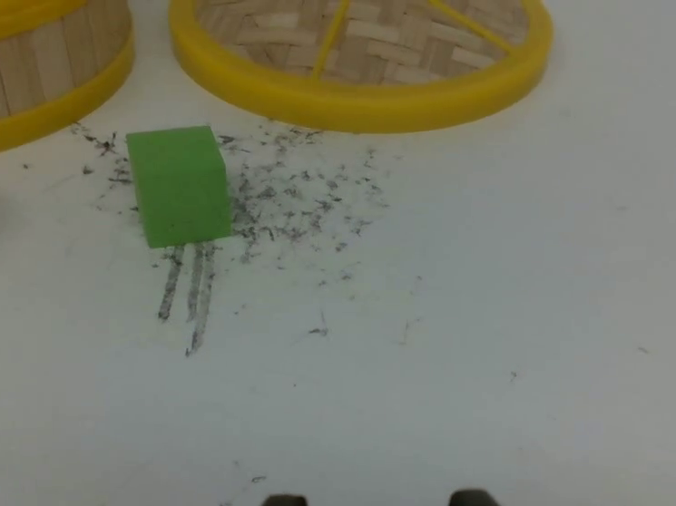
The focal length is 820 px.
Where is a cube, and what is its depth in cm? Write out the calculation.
Location: (176, 160)
Edges: (172, 128), (188, 242)
Size in pixels = √((188 - 172)² + (242 - 128)²) = 115 px
Actual size ≈ 4.7 cm
Distance = focal length × actual size / size in pixels = 820 × 4.7 / 115 = 33.5 cm
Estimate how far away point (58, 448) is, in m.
0.265
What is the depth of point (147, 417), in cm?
27.6
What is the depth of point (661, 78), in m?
0.476
